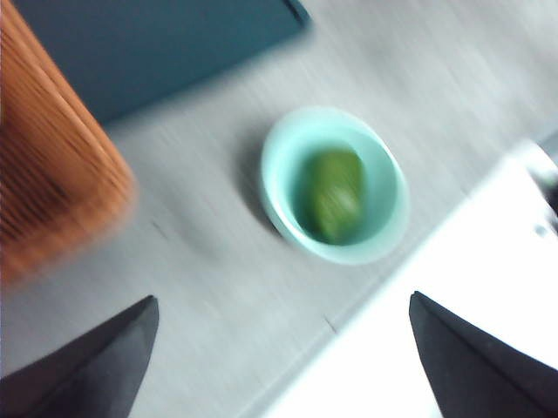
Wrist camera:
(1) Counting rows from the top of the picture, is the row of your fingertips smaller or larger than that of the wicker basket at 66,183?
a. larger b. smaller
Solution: a
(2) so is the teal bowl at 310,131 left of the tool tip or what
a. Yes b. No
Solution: b
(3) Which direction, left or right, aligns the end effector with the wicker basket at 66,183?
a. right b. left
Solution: b
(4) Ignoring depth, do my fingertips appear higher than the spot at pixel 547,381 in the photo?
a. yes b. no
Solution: a
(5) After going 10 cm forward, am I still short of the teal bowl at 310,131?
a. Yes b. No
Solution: a
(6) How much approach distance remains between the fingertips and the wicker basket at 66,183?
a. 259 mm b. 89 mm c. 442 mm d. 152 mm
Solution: d
